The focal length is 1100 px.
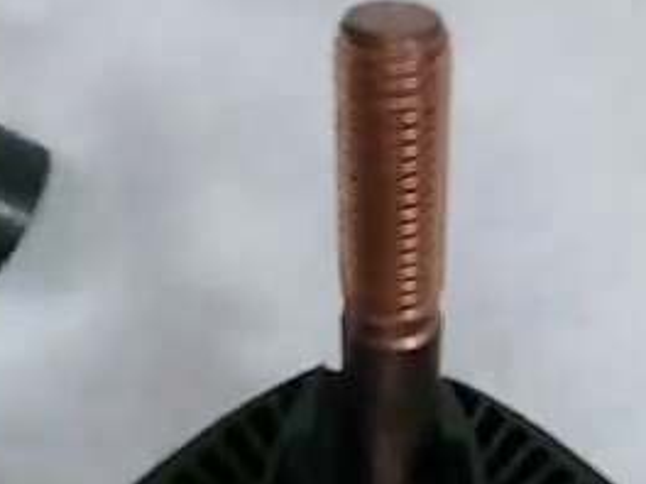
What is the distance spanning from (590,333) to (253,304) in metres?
0.053

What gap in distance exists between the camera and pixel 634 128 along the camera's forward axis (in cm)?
15.0

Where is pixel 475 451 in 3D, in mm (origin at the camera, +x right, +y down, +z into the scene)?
(16, 22, 114)

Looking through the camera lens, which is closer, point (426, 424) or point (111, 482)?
point (426, 424)

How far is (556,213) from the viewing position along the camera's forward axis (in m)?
0.154

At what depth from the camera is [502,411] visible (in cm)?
12.0

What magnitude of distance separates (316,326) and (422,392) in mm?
42

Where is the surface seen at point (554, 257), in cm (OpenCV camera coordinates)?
(3.4, 0.2, 15.8)

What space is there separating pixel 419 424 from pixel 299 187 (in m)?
0.040

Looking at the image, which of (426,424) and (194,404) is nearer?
(426,424)

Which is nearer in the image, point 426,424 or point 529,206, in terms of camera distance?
point 426,424

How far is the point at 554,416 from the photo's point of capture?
0.173m

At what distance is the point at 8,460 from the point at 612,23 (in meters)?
0.100

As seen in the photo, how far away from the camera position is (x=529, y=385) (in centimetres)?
16.9

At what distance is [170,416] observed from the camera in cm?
15.7

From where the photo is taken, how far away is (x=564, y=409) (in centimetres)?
17.3

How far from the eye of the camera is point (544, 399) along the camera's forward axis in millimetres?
171

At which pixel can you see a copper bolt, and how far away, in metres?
(395, 157), 0.098 metres
